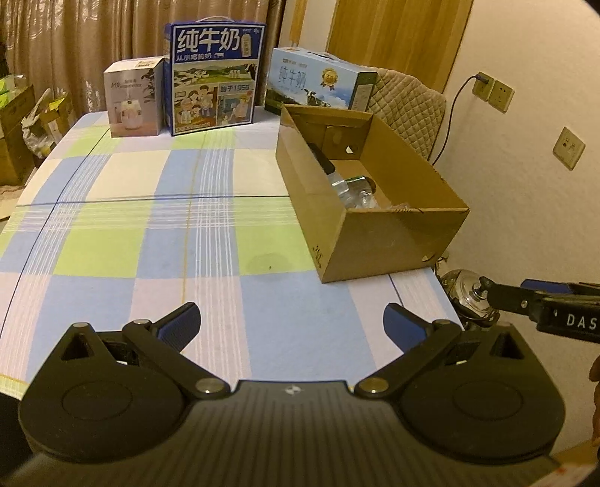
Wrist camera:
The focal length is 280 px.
Input: The spot at pixel 361,15 is it farther from camera than the spot at pixel 218,328? True or false?
Output: true
Input: How far into the scene is the spot at pixel 86,160, counting from the camera? Roughly is fine.
Output: 50 cm
Input: Is the spot at pixel 464,340 more remote from the camera than the spot at pixel 363,180? True or false?
Output: false
Input: I want to know how far the spot at pixel 361,15 is from the spot at pixel 464,340. Roughly is fine.
Output: 91 cm
Input: Looking at this photo, what's the depth of the spot at pixel 181,93? Roughly is fine.
Output: 54 cm
Input: please estimate depth for the spot at pixel 202,196
Roughly is fine.
Output: 47 cm
Input: Judging from the image, how far is the spot at pixel 181,93 from the spot at pixel 218,328? Roughly is fine.
Output: 52 cm
Input: Find the real distance, not the image one, between the spot at pixel 202,196 and the spot at pixel 363,180. Roughly is fine.
Output: 30 cm
